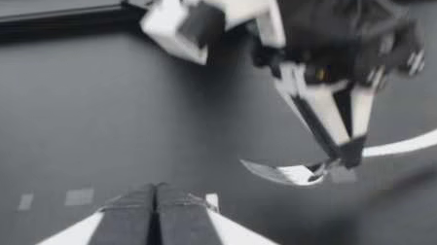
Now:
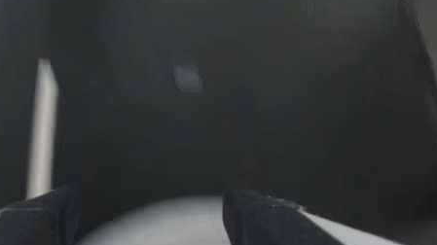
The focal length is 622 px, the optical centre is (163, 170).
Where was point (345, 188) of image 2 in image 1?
out of view
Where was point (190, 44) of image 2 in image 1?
hidden
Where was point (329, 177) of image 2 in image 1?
out of view
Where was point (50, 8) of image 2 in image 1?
[202, 135]
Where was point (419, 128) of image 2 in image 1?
out of view
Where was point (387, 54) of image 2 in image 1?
out of view
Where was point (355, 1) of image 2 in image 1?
out of view
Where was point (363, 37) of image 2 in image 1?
out of view
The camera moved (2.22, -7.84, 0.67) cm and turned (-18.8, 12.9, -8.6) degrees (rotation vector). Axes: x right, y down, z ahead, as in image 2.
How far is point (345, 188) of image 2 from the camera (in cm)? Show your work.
In image 1: out of view, so can't triangulate
Depth by eye ≈ 44.7 cm
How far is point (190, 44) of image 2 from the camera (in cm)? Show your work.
In image 1: hidden, so can't triangulate
Depth by eye ≈ 49.7 cm
